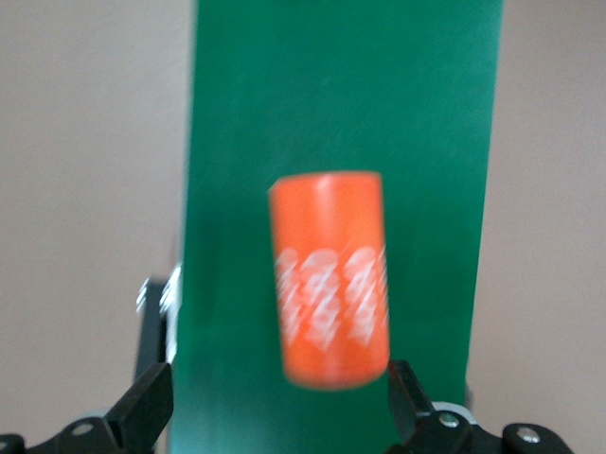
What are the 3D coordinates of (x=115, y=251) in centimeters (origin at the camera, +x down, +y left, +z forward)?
(1.3, 12.7, 24.2)

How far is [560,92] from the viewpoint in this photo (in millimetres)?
260

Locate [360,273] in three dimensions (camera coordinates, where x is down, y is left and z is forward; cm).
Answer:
(1.7, -2.1, 14.4)

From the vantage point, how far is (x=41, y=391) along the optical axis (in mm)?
243

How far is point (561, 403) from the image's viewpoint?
0.894ft

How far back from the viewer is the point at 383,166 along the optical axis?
17.8cm

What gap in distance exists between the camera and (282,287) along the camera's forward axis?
0.517 feet

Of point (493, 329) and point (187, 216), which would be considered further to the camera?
point (493, 329)

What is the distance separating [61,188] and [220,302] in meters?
0.146

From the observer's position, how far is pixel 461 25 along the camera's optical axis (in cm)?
17.5

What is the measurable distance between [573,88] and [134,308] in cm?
34.3

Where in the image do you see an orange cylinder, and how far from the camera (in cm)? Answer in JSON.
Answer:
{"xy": [329, 279], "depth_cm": 14.2}

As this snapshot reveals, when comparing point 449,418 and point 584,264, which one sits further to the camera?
point 584,264

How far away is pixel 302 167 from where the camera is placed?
0.576 ft

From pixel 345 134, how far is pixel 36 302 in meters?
0.227

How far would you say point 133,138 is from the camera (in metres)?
0.239

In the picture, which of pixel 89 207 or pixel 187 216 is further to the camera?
pixel 89 207

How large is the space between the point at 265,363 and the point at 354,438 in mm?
61
